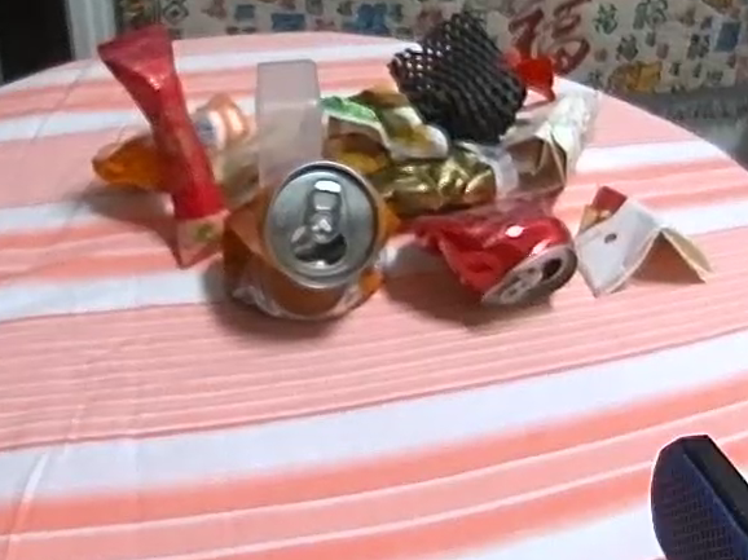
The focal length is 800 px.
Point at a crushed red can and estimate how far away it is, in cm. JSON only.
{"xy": [509, 264], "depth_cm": 36.1}
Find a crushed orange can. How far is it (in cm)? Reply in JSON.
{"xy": [315, 251], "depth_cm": 35.2}
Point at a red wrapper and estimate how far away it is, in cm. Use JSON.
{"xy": [172, 135], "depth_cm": 41.1}
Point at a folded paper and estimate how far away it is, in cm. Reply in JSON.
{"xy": [638, 245], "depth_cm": 40.7}
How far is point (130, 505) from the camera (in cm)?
29.3
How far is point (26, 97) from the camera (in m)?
0.570
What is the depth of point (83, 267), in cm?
41.0
